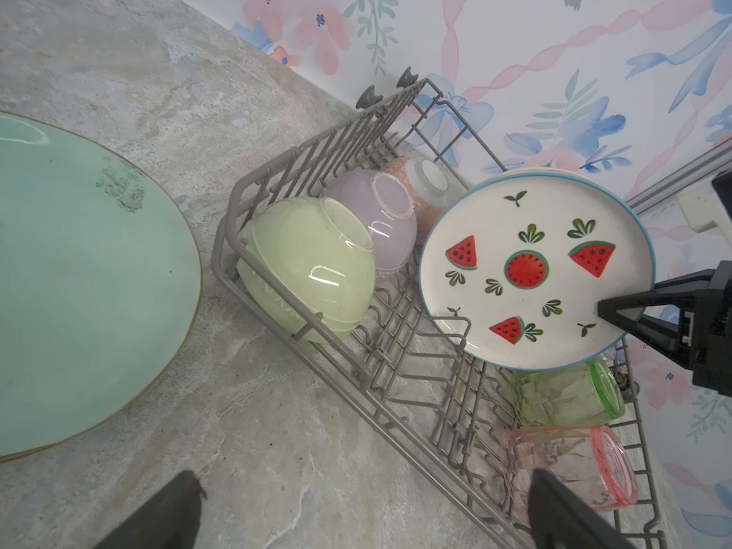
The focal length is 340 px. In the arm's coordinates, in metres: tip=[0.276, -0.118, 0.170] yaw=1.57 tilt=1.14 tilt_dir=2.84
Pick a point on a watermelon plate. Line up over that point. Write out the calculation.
Watermelon plate: at (535, 268)
Spot straight below the gripper: (217, 516)
Gap right in the picture ≈ 0.232 m
Gap up in the picture ≈ 0.195 m
Picture right, in the arm's axes = (cos(yaw), sin(yaw)) = (cos(1.57), sin(1.57)) = (0.001, 1.000)
Picture up, in the arm's axes = (-sin(yaw), cos(yaw)) = (-1.000, 0.001)
Move = gap right × picture right + gap up × picture up = 0.232 × (0.001, 1.000) + 0.195 × (-1.000, 0.001) = (-0.195, 0.232) m
Target = tip + move = (0.276, -0.118) + (-0.195, 0.232) = (0.081, 0.114) m
Length of the move = √((-0.195)² + 0.232²) = 0.303 m
Lined up to begin with (within 0.02 m)? 0.303 ≥ 0.02, so no
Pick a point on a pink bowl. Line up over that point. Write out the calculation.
Pink bowl: at (422, 191)
Spot straight below the gripper: (217, 516)
Gap right in the picture ≈ 0.151 m
Gap up in the picture ≈ 0.310 m
Picture right, in the arm's axes = (cos(yaw), sin(yaw)) = (cos(1.57), sin(1.57)) = (0.001, 1.000)
Picture up, in the arm's axes = (-sin(yaw), cos(yaw)) = (-1.000, 0.001)
Move = gap right × picture right + gap up × picture up = 0.151 × (0.001, 1.000) + 0.310 × (-1.000, 0.001) = (-0.310, 0.151) m
Target = tip + move = (0.276, -0.118) + (-0.310, 0.151) = (-0.034, 0.033) m
Length of the move = √((-0.310)² + 0.151²) = 0.345 m
Lined up to begin with (within 0.02 m)? 0.345 ≥ 0.02, so no
